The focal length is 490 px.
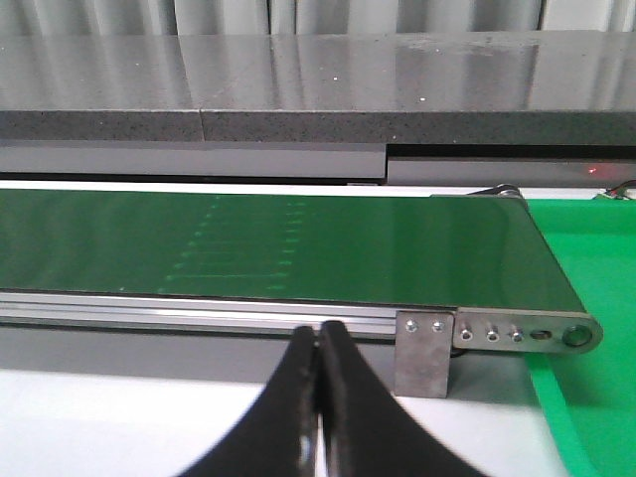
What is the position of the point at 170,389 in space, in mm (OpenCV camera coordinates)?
(-98, 110, 334)

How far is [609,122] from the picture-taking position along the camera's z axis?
53.5cm

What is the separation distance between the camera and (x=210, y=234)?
0.373 m

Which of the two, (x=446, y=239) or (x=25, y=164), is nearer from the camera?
(x=446, y=239)

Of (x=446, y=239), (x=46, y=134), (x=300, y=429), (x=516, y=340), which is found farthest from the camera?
(x=46, y=134)

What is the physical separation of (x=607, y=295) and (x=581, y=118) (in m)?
0.224

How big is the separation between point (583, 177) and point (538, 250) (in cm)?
30.7

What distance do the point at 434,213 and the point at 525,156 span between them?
0.261m

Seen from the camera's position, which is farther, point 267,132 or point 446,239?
point 267,132

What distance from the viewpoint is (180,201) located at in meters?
0.424

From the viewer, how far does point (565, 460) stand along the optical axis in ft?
0.804

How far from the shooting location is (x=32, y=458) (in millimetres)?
289

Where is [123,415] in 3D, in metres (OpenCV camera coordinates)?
(-0.122, 0.120, 0.315)

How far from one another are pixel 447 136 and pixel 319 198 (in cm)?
21.8

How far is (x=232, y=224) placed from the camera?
38.7cm

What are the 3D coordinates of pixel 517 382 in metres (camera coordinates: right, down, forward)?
(0.135, 0.103, 0.329)

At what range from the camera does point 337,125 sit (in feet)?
1.869

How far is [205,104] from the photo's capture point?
60.8 cm

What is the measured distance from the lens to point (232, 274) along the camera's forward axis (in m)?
0.325

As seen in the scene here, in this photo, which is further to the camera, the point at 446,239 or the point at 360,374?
the point at 446,239

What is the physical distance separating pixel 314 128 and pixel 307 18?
2.348 feet

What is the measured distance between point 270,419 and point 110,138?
1.988 ft

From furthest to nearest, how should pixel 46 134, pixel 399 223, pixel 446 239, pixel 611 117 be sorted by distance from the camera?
pixel 46 134, pixel 611 117, pixel 399 223, pixel 446 239
